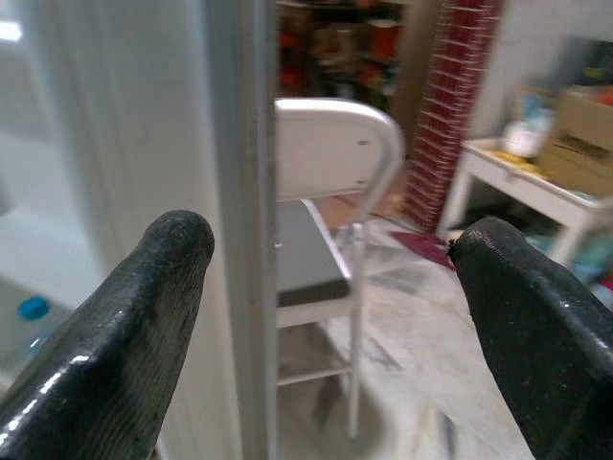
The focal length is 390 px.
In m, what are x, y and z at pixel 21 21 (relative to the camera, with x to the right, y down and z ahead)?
(-0.127, -0.091, 0.170)

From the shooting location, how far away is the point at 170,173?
25.5 centimetres

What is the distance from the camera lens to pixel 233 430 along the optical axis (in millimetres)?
445

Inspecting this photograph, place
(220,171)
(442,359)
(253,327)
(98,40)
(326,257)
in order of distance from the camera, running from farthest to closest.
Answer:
(442,359)
(326,257)
(253,327)
(220,171)
(98,40)

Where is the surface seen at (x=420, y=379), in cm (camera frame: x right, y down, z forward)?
(30.6, 41.4, 102.2)

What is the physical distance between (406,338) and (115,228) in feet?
3.42

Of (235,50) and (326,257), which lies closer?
(235,50)

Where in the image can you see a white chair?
(326, 182)

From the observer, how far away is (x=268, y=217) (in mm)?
312

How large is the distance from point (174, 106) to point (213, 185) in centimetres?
6.1

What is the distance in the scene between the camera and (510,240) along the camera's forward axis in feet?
0.28

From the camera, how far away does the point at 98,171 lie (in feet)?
0.73

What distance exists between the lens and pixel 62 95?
194mm

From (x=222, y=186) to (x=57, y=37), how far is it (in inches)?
5.05

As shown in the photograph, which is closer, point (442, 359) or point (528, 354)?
point (528, 354)

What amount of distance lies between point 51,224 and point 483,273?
1.457 ft

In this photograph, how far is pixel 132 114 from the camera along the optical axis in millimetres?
223

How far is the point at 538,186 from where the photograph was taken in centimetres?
116.8
